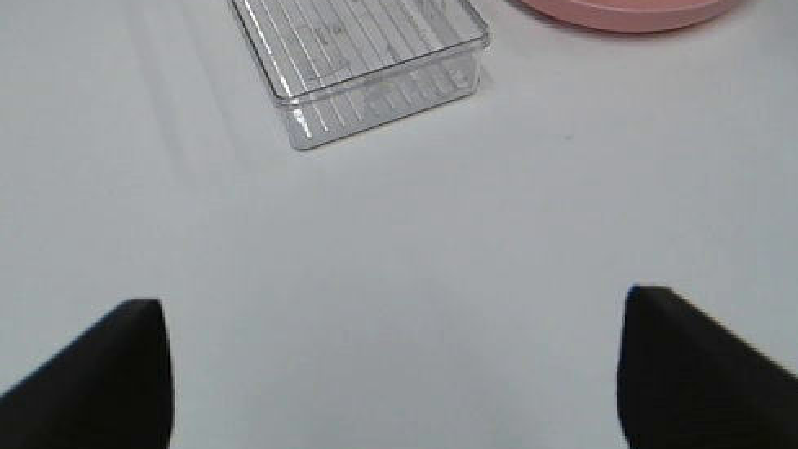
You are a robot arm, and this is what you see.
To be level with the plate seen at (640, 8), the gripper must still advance 16.0 in.
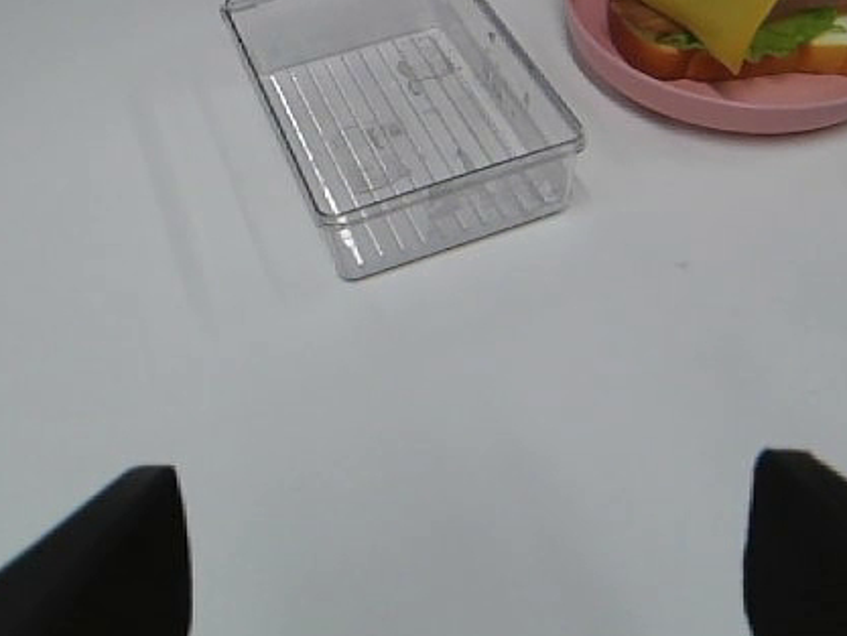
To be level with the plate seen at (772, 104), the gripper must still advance 16.0 in.
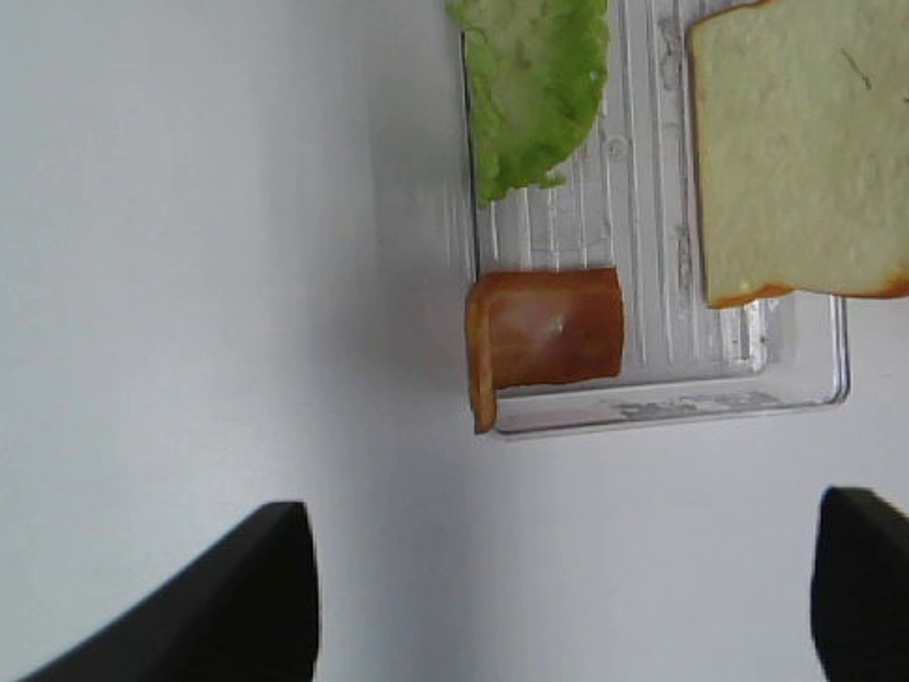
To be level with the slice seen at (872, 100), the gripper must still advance 7.3 in.
